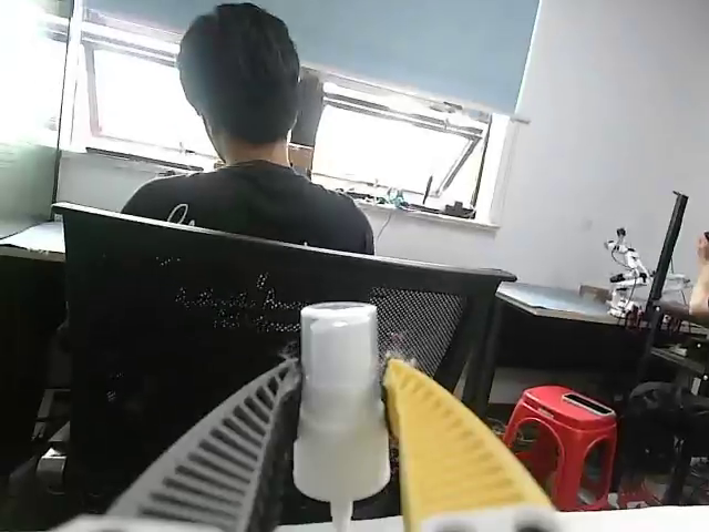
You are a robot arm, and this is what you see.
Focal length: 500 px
Does the camera see the spot at 343,105 from a shorter distance than the spot at 639,221? Format: JSON
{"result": true}
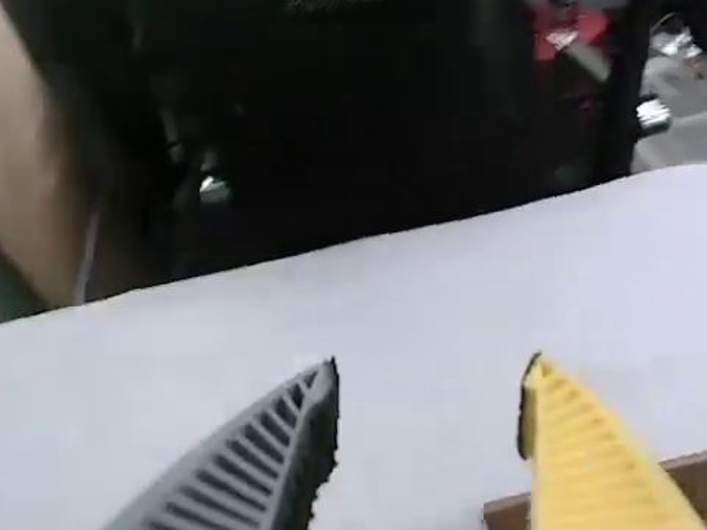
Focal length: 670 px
Does the camera see the spot at 658,258 from a shorter distance than the spot at 663,159? Format: JSON
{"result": true}
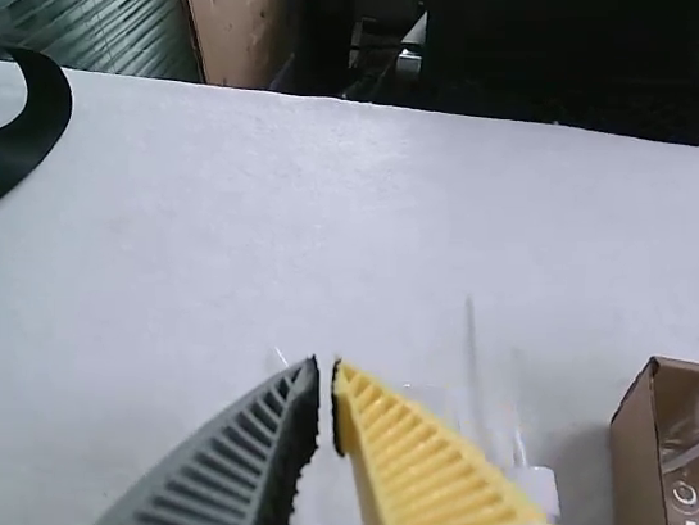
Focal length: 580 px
Does the camera see the spot at 378,259 from a shorter distance than the spot at 141,139? Format: JSON
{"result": true}
